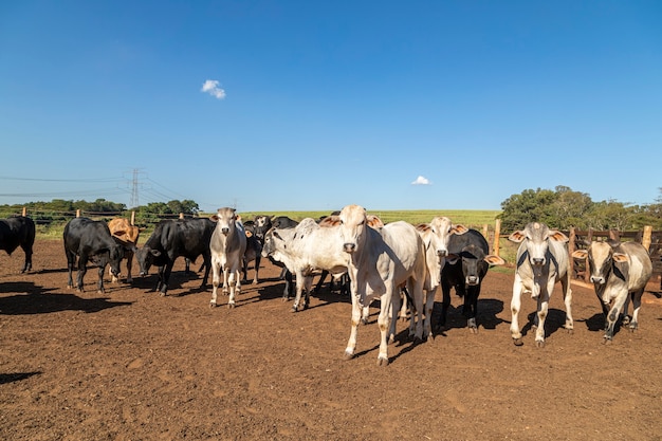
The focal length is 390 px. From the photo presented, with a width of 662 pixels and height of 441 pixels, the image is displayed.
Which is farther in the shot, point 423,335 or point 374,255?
point 423,335

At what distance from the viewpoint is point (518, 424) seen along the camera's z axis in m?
4.55

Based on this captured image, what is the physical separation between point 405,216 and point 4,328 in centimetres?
6707

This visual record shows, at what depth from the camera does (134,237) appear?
1313cm

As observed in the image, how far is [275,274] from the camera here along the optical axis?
1664 cm

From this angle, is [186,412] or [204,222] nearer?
[186,412]

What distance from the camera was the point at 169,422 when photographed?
4336mm

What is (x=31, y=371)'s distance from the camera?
550 cm

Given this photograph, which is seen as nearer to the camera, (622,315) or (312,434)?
(312,434)

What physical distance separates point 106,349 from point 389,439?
16.3 ft

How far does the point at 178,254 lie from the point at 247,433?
8843mm

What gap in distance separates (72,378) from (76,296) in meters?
6.01

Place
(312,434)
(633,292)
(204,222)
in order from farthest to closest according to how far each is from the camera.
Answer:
(204,222), (633,292), (312,434)

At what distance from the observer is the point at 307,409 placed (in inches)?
189

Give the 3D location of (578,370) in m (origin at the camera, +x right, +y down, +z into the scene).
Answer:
(4.00, 2.42, 6.34)

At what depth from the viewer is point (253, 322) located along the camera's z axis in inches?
350

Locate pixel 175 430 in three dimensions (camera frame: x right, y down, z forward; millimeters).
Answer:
(-1657, 2236, 4172)

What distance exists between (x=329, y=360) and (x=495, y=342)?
3475mm

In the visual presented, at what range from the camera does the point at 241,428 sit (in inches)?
168

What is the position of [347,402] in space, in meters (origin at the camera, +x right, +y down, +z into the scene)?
(0.21, 2.33, 5.03)

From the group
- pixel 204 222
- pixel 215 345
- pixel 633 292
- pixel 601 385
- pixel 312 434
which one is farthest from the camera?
pixel 204 222

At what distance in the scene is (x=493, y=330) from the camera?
8617 mm

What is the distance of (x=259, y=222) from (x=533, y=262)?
957cm
